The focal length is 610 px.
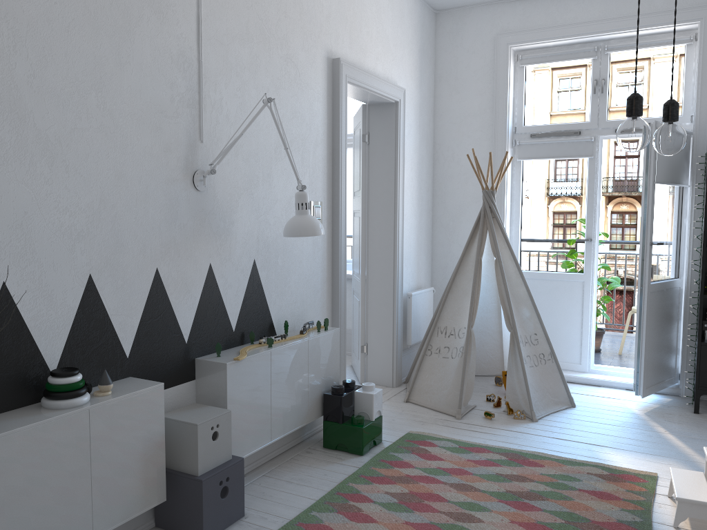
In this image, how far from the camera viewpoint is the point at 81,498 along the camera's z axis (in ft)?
6.50

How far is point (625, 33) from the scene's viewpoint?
4.33 metres

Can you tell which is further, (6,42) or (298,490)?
(298,490)

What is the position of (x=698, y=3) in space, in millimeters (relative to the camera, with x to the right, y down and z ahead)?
(2317, -1794, 4114)

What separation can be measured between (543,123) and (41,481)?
13.8ft

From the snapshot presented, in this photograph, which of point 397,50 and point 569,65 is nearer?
point 397,50

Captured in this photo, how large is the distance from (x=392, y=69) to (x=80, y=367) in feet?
9.96

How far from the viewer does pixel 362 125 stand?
4.42 m

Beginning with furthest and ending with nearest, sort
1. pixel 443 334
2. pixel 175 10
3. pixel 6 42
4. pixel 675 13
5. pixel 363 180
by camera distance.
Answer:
pixel 363 180 > pixel 443 334 > pixel 175 10 > pixel 6 42 > pixel 675 13

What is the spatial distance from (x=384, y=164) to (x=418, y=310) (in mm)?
1132

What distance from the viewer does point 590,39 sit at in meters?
4.49

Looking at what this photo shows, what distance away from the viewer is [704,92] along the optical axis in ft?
13.5

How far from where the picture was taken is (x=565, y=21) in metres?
4.51

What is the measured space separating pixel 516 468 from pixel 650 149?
2262 millimetres

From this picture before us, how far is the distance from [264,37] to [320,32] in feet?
1.79

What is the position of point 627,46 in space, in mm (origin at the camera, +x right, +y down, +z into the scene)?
(1980, -1617, 4428)

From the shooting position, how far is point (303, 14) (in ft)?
10.8

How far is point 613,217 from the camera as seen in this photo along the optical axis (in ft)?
82.9

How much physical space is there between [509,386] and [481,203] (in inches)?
62.7

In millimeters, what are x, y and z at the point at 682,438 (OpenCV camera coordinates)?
(1874, 960, 3488)

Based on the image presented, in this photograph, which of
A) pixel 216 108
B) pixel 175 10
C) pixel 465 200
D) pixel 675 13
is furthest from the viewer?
pixel 465 200

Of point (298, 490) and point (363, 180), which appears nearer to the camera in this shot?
point (298, 490)

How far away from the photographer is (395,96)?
4.26 meters
